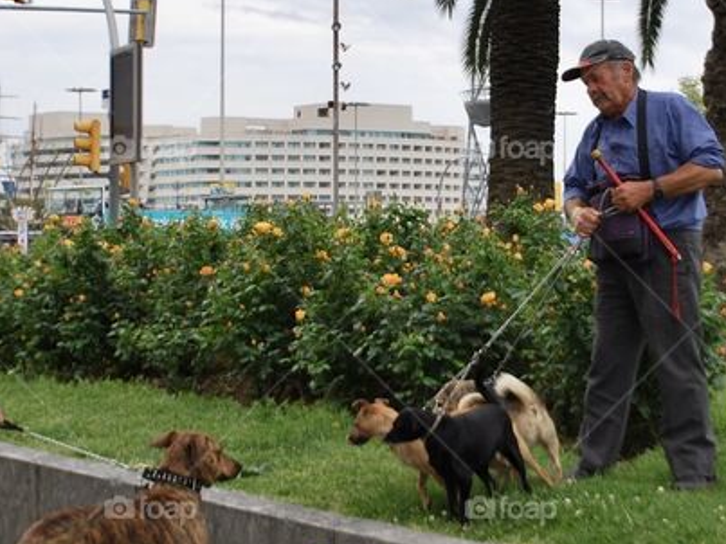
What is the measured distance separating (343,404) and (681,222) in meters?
3.48

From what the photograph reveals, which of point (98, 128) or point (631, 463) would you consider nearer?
point (631, 463)

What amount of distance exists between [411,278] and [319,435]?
118cm

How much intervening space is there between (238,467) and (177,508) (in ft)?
1.11

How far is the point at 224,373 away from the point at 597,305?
4725 millimetres

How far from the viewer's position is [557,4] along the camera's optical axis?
15496 millimetres

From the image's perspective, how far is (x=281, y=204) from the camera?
40.1ft

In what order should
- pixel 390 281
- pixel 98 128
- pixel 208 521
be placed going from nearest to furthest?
pixel 208 521
pixel 390 281
pixel 98 128

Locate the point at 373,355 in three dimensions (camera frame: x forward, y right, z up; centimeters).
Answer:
(948, 6, -46)

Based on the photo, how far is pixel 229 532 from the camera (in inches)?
279

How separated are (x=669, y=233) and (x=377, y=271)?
3.73 meters

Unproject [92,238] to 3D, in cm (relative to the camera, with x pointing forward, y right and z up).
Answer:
(1389, -216, 27)

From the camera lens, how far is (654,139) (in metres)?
6.94

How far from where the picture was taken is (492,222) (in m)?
11.6

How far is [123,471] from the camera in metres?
8.02

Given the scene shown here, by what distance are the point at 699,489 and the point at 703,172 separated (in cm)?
128

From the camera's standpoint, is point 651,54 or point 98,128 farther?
point 98,128

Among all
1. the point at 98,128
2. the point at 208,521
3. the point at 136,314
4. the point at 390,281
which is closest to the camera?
the point at 208,521

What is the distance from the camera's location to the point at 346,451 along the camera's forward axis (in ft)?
28.0

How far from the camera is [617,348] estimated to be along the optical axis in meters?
7.23

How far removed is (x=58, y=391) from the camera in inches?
484

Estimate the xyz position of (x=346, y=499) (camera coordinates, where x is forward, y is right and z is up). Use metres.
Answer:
(7.26, -0.07, -0.95)

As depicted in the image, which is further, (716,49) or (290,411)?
(716,49)
